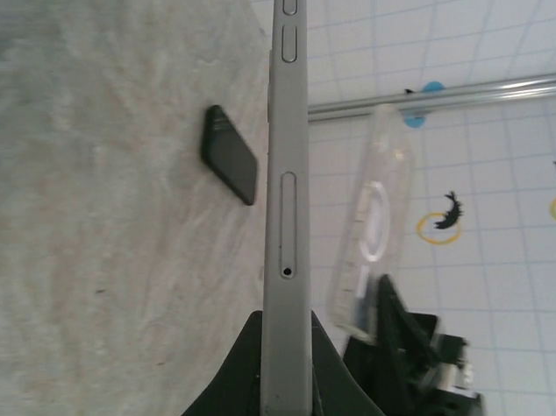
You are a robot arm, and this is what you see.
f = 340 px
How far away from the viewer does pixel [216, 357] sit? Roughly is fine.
about 38 cm
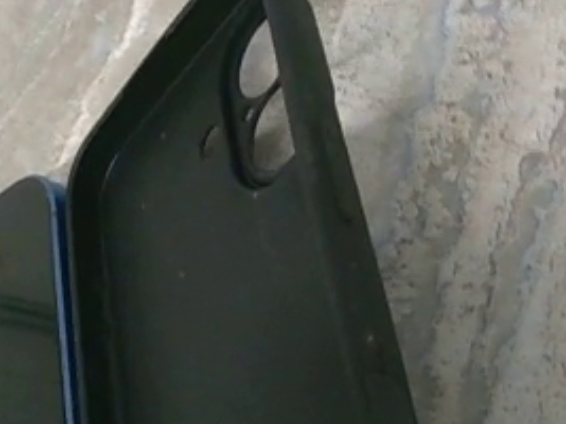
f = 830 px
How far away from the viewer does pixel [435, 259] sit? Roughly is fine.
about 13 cm
